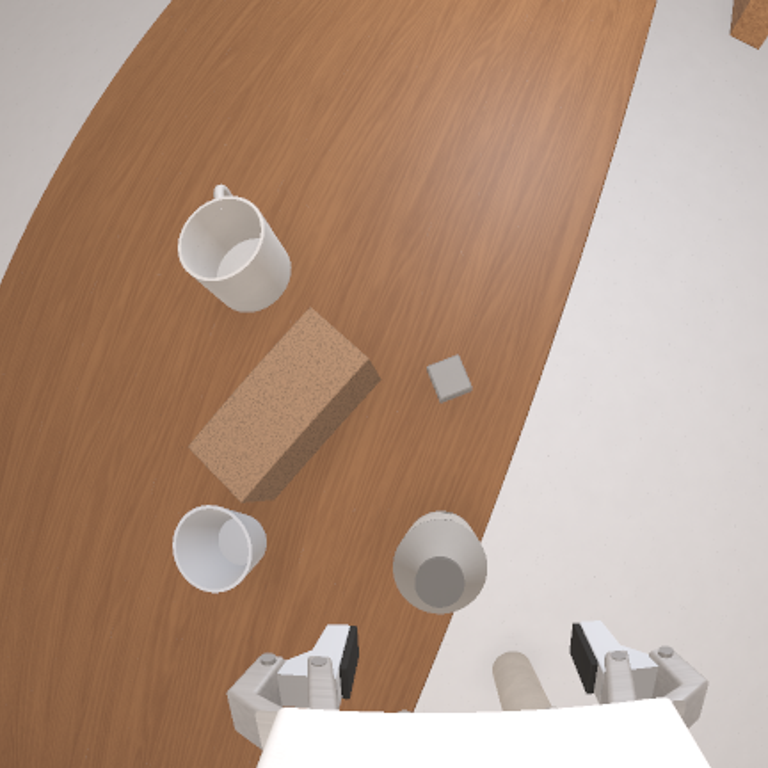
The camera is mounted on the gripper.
Relative to the jaws, the side-to-side position of the cup at pixel (217, 546) is 227mm left.
The sideways correction needed to align the end effector with the box at pixel (285, 409) is 132mm left.
In this image, the spot at (296, 596) sits on the gripper's left.
In the wrist camera image, pointing straight at the box at pixel (285, 409) requires the gripper to move up.
In the end effector frame, the vertical misalignment between the approach axis and the block at pixel (448, 379) is 51mm up.
The fingertips would draw level with the bottle at pixel (440, 571) after a forward move of 149mm.
Along where the gripper points, the separation between its tips and the spot at (372, 395) is 383mm.
